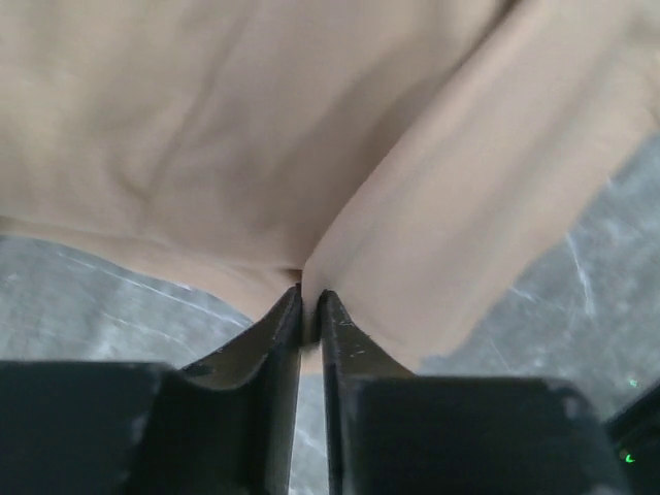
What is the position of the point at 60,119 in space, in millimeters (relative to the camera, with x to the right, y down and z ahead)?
(-100, -49, 148)

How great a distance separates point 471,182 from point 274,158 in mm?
89

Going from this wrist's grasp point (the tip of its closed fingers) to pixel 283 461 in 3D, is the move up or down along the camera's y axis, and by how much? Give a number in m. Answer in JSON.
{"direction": "down", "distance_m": 0.037}

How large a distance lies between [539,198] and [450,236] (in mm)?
52

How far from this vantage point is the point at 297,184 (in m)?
0.18

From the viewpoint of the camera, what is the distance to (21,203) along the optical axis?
0.524ft

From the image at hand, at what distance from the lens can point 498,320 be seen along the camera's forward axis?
9.57 inches

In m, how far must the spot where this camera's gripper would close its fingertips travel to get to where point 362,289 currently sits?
0.05

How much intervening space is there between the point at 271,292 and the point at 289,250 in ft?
0.09

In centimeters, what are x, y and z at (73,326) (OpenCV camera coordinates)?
(-12.1, 3.6, 19.0)

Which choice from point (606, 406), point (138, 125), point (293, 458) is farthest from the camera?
point (606, 406)

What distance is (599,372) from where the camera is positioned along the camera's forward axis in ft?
0.95

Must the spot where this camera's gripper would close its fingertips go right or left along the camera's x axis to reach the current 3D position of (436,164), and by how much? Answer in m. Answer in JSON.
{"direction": "right", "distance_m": 0.052}

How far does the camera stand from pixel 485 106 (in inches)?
6.51

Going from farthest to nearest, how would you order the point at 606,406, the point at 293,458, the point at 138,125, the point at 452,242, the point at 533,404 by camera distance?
the point at 606,406 → the point at 293,458 → the point at 452,242 → the point at 138,125 → the point at 533,404

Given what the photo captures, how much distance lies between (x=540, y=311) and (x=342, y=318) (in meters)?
0.19

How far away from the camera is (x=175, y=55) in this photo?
0.15 meters

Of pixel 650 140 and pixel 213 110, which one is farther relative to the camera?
pixel 650 140

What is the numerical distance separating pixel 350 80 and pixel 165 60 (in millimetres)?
70

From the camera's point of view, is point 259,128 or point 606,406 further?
point 606,406

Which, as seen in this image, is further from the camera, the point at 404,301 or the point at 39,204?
the point at 404,301

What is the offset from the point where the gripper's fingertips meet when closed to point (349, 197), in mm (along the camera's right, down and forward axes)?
(15, -41, 33)

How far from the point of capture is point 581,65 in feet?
0.55

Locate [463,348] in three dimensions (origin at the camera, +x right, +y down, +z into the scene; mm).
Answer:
(84, 61, 249)

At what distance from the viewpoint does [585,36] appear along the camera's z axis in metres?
0.16

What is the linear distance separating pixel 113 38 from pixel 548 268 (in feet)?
0.78

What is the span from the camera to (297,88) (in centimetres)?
15.9
